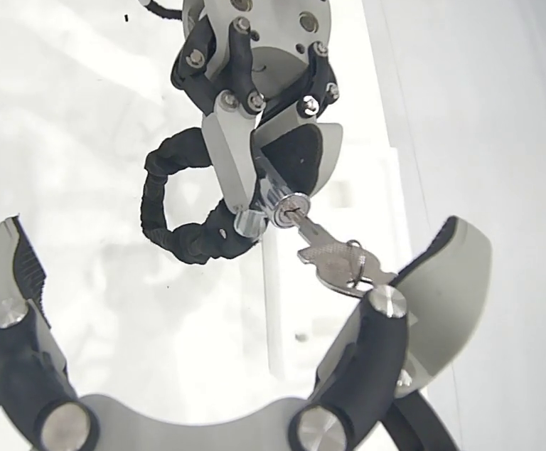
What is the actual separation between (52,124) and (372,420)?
0.457 m

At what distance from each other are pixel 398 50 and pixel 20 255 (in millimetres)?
1624

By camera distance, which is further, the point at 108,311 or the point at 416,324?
the point at 108,311

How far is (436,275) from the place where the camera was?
8.9cm

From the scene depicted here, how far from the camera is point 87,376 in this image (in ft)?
1.237

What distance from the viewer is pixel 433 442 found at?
79 millimetres

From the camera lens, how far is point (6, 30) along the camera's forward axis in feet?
1.177

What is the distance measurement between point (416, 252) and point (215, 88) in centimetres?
131.2

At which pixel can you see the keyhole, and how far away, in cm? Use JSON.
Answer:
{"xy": [291, 206], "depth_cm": 14.9}

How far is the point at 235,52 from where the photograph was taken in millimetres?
144

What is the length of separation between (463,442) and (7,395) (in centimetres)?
163.3

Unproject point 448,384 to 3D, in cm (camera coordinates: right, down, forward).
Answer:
(61.3, 56.0, 132.9)

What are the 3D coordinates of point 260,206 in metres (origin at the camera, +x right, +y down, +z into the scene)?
(-0.006, -0.009, 0.154)

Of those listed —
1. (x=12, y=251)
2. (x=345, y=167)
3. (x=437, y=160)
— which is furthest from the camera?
(x=437, y=160)

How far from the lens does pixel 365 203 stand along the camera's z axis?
0.517 m

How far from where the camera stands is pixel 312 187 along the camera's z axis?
0.518 ft

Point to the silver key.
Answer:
[332,255]

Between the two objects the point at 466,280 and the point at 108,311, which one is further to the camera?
the point at 108,311

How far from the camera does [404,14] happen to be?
4.787 ft
